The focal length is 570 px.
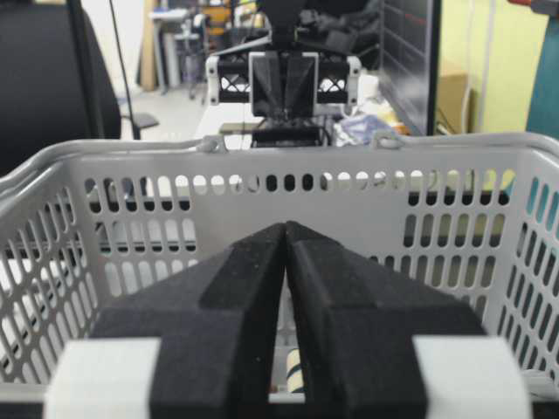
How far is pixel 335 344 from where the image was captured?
3.19 inches

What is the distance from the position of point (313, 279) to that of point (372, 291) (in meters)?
0.014

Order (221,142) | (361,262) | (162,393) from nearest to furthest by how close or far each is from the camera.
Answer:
1. (162,393)
2. (361,262)
3. (221,142)

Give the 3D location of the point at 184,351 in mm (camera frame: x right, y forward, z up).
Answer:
(-12, 77, -18)

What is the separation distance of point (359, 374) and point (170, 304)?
0.030 m

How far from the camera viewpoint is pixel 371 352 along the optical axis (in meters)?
0.077

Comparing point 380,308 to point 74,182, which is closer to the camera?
point 380,308

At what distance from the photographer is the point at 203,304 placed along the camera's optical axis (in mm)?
87

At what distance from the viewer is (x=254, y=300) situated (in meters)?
0.090

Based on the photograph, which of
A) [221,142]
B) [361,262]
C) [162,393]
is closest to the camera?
[162,393]

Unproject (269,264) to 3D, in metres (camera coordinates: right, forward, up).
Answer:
(-0.001, 0.112, -0.009)

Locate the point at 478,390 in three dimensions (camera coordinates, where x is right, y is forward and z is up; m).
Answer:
(0.024, 0.068, -0.021)

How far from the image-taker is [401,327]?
80 mm

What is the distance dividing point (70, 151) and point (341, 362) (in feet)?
1.408

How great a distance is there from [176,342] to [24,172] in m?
0.396

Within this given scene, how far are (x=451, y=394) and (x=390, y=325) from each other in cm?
1.4

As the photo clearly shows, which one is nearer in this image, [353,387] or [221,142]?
[353,387]

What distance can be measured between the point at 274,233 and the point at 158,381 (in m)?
0.073

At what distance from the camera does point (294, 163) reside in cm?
46.0

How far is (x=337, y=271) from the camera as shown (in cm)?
10.5

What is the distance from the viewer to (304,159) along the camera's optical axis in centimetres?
45.9

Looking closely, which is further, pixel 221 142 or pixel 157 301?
pixel 221 142

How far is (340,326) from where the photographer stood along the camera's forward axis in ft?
0.263
